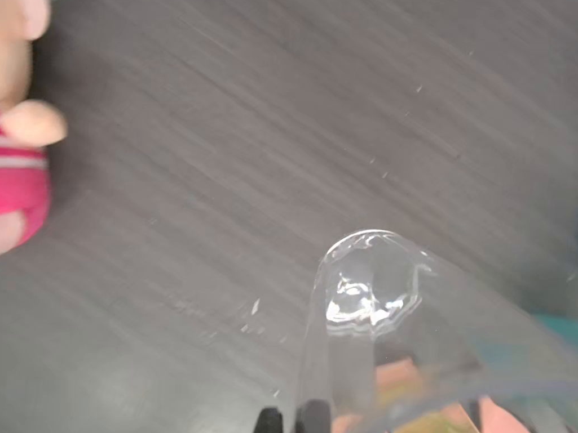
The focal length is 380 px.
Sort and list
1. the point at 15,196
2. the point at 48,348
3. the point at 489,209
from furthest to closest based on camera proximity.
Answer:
the point at 489,209 > the point at 48,348 > the point at 15,196

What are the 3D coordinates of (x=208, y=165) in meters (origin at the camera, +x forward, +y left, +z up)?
(0.300, 0.063, 0.038)

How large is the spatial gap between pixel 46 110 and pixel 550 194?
392mm

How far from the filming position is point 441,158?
0.319 meters

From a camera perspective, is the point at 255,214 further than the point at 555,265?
No

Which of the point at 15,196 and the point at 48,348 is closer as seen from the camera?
the point at 15,196

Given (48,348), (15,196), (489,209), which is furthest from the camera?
(489,209)

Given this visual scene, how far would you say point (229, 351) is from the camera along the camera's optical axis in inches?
11.82

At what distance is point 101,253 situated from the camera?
29.1cm

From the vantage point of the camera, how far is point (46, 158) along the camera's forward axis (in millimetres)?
288

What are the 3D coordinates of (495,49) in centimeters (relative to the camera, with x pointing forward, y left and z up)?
(32.6, -17.8, 13.4)

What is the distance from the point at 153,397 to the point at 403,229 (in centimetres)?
23.7

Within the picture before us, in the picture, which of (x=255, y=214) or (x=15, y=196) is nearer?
(x=15, y=196)

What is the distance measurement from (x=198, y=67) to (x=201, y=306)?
176 millimetres

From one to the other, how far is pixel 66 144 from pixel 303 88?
189 millimetres

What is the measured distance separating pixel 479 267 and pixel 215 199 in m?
0.227

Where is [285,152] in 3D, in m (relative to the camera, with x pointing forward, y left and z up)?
(0.306, 0.003, 0.048)

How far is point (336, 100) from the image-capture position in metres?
0.311

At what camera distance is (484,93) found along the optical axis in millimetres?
324

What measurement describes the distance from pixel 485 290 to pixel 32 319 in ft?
1.194

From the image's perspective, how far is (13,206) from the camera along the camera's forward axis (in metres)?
0.229

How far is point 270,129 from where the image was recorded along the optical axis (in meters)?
0.305

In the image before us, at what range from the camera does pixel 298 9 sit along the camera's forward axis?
0.309 metres
